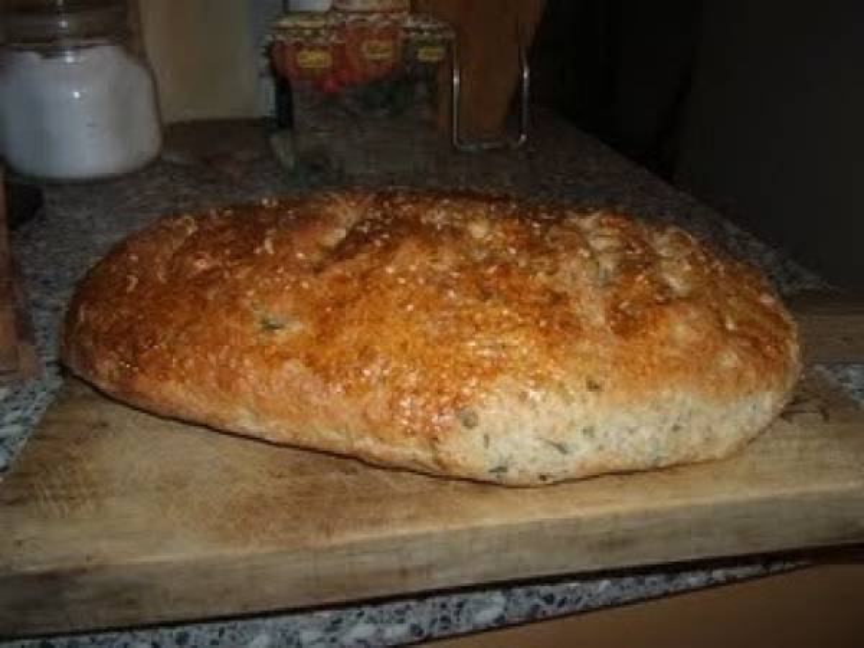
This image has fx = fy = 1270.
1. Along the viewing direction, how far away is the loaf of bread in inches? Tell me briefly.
19.8 inches from the camera.
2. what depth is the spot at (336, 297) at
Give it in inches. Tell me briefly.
The spot at (336, 297) sits about 20.2 inches away.
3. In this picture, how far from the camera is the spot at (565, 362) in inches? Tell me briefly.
Around 19.5 inches.
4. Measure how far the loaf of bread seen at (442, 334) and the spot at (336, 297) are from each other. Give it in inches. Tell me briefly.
~1.9 inches
